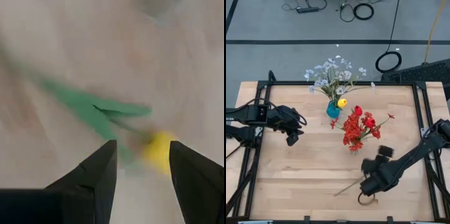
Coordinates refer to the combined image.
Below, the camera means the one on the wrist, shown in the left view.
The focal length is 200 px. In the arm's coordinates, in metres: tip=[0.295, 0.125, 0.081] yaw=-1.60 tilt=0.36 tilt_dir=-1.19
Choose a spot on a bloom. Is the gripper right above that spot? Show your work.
Bloom: pixel (159, 151)
Going straight down, the gripper lands at: (105, 113)
Error right in the image ≈ 0.062 m
Error up in the image ≈ -0.049 m
Image right, in the arm's axes = (cos(yaw), sin(yaw)) = (cos(-1.60), sin(-1.60)) = (-0.029, -1.000)
Image up, in the arm's axes = (-sin(yaw), cos(yaw)) = (1.000, -0.029)
Move = error right × image right + error up × image up = 0.062 × (-0.029, -1.000) + (-0.049) × (1.000, -0.029) = (-0.051, -0.061) m
Goal = tip + move = (0.295, 0.125) + (-0.051, -0.061) = (0.244, 0.064) m
Length of the move = √((-0.051)² + (-0.061)²) = 0.080 m
Lined up (within 0.02 m)? 0.080 ≥ 0.02, so no
